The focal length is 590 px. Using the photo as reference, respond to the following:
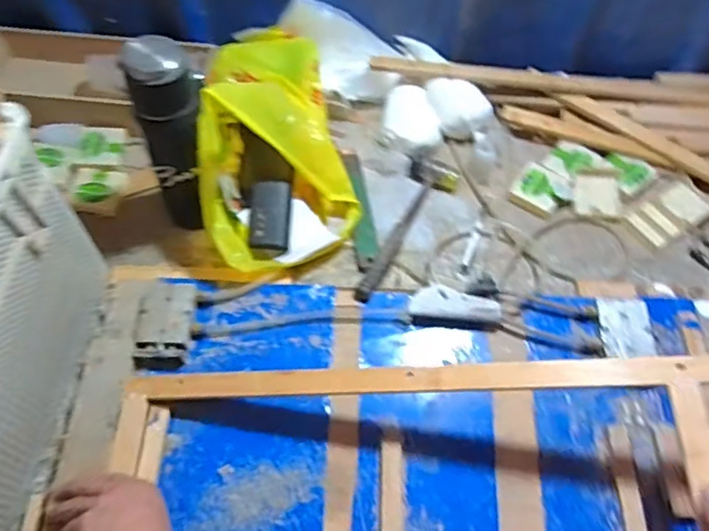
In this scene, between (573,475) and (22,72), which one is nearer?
(573,475)

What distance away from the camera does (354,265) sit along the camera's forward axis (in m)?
0.848

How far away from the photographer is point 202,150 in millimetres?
738

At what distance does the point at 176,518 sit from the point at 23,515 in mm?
169

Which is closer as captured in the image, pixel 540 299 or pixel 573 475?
pixel 573 475

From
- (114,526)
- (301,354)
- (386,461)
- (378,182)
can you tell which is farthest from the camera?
(378,182)

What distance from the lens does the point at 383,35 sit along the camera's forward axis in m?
0.995

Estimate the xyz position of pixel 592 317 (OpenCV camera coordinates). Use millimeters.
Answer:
(311, 67, 773)

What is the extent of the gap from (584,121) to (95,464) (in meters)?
0.871

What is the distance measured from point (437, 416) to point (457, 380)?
11.4cm

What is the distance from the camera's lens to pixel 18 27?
39.60 inches

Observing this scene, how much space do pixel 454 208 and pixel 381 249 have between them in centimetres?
14.1

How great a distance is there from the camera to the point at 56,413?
2.403ft

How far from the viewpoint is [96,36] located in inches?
40.33

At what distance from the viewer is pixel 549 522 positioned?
0.667m

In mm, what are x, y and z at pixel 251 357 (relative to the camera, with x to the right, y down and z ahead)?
(-132, 117, 756)

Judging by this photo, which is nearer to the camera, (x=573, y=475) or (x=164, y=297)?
(x=573, y=475)

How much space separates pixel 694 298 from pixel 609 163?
0.800ft

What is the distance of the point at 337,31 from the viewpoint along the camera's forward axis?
37.14 inches

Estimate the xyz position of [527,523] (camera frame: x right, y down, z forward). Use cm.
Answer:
(19.5, 29.1, 66.5)

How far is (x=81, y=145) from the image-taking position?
921mm

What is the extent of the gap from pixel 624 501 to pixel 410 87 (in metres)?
0.681

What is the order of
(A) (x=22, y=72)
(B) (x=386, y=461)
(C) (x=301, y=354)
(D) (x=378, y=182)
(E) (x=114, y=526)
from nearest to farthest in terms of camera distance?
(E) (x=114, y=526), (B) (x=386, y=461), (C) (x=301, y=354), (D) (x=378, y=182), (A) (x=22, y=72)
